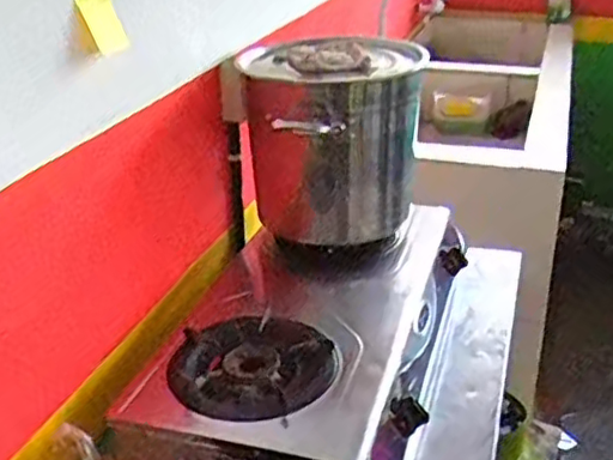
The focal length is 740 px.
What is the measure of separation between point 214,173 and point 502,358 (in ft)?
1.885

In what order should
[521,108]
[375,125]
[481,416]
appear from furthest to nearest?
[521,108] > [375,125] > [481,416]

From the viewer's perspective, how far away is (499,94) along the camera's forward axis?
7.069 ft

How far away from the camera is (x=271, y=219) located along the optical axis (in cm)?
128.5

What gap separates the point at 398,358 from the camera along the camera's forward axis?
98.8cm

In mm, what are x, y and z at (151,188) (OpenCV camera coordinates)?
(-275, -73, 1319)

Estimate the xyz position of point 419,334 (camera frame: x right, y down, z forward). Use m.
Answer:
(0.163, 0.151, 1.077)

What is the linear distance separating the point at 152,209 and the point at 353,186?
1.249ft

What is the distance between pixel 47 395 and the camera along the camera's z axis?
135.3cm

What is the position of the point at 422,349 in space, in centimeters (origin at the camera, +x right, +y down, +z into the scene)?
(15.9, 16.4, 102.7)

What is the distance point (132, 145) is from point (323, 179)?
1.118ft

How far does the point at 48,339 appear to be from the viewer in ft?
4.419

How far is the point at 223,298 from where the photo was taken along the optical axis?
1361mm

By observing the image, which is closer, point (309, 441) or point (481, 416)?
point (309, 441)

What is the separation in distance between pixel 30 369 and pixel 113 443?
498 millimetres

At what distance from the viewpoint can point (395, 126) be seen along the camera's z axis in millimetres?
1186

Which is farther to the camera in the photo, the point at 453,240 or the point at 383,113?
the point at 453,240

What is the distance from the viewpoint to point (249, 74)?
3.803 ft

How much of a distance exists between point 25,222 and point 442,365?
74.9 centimetres

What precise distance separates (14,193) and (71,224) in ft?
0.354

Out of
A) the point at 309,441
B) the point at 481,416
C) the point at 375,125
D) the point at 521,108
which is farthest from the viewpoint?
the point at 521,108

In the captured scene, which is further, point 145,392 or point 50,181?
point 50,181

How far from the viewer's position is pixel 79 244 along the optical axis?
133.8 cm
